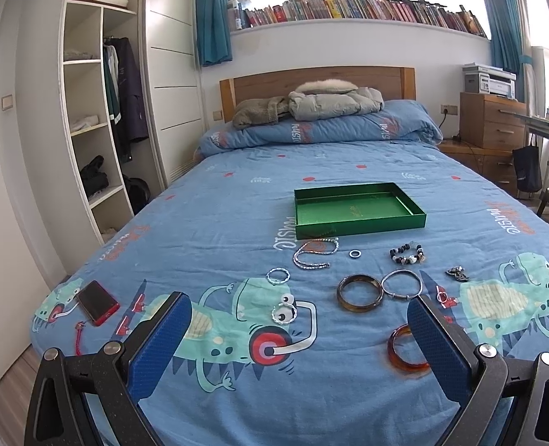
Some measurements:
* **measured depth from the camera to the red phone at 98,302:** 45 cm
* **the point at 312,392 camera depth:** 26 cm
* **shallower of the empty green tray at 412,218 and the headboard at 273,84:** the empty green tray
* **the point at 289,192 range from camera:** 79 cm
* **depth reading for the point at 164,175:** 160 cm
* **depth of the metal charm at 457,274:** 36 cm
